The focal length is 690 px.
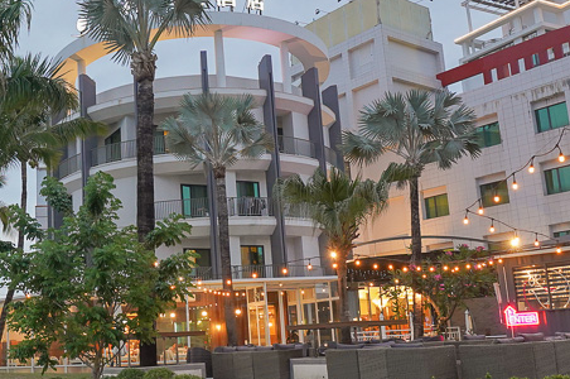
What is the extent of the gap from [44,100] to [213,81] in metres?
15.1

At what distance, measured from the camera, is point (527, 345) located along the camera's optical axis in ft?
33.2

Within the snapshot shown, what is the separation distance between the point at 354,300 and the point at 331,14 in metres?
19.3

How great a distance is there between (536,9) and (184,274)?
145ft

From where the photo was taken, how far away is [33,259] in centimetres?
972

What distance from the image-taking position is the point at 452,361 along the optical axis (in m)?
10.3

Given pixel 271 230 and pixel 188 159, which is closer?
pixel 188 159

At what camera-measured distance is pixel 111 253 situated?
9.79m

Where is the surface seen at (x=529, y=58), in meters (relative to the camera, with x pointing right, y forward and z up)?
(11.24, 33.53, 6.05)

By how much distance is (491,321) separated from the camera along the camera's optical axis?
79.1 feet

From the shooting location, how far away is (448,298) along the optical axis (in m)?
19.9

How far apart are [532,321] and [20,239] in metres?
15.6

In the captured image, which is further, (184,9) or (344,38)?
(344,38)

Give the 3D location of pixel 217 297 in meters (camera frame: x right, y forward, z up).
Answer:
(-2.45, 24.33, -3.86)

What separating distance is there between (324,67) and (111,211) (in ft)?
72.8

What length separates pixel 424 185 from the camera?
3344 cm

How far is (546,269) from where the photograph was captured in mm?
20352

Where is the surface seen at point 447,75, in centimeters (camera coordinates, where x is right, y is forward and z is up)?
(835, 3720, 594)

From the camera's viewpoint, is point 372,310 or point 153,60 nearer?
point 153,60

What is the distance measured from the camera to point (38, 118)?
67.1 feet

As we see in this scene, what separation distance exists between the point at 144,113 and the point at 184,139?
22.9 feet

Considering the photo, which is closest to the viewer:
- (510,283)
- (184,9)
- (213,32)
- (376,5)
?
(184,9)

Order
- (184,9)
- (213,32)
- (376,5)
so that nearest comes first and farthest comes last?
(184,9) < (213,32) < (376,5)
